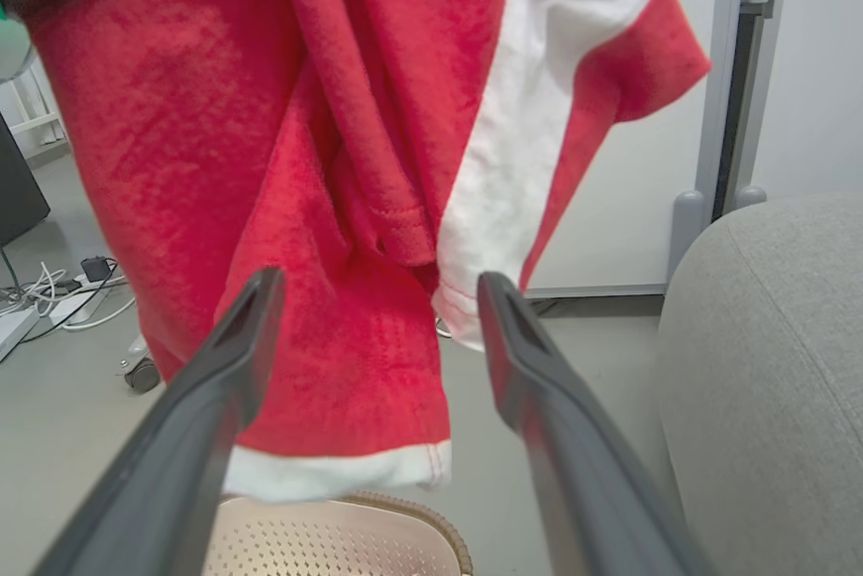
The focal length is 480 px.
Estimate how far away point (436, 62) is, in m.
0.12
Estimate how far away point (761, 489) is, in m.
0.28
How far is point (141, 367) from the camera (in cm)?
88.3
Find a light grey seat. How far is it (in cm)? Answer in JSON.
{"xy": [839, 338], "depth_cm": 28.2}
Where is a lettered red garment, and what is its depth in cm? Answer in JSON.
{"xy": [351, 80], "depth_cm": 11.3}
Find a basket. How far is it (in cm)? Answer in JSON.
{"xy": [364, 538], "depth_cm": 47.8}
